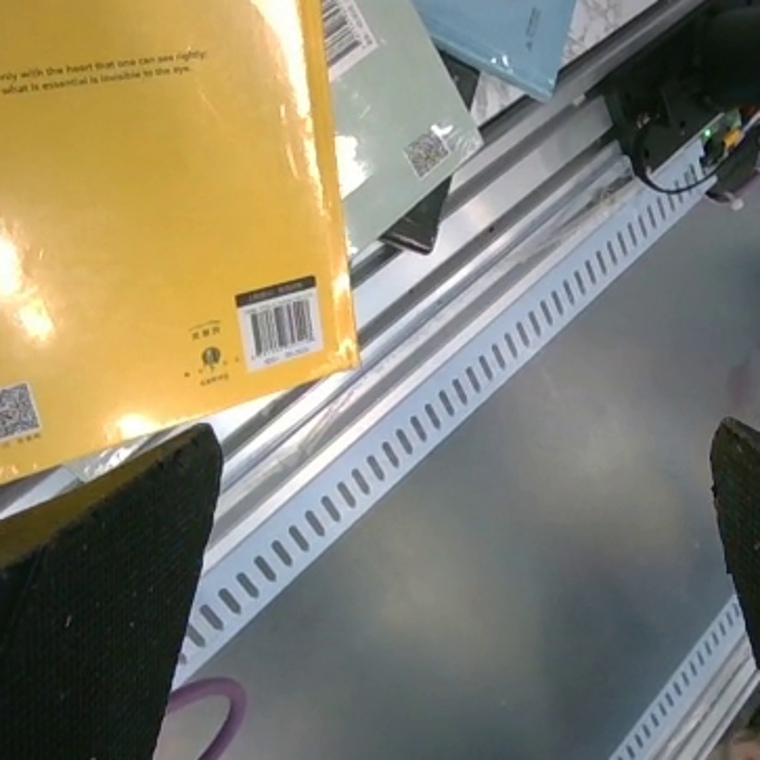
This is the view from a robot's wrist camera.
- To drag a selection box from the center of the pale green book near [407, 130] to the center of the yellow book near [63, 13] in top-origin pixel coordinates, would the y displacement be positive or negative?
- negative
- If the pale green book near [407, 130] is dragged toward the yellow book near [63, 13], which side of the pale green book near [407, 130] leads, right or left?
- left
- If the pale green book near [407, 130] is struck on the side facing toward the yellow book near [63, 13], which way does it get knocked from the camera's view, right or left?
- right
